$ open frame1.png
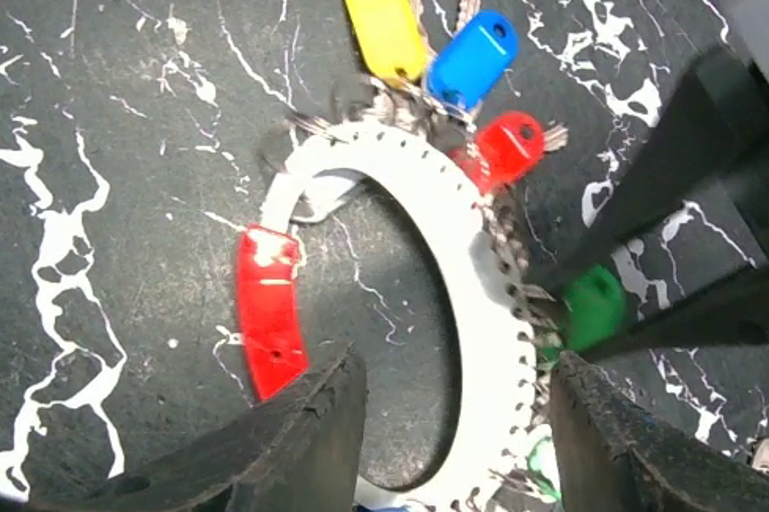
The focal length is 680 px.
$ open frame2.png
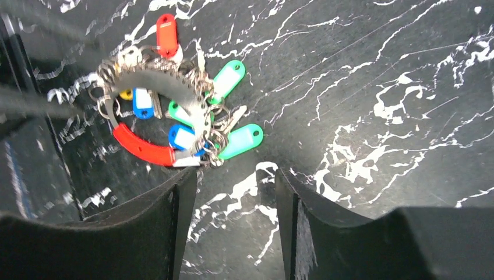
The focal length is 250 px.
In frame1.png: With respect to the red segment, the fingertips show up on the right side of the frame.
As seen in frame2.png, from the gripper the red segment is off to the left.
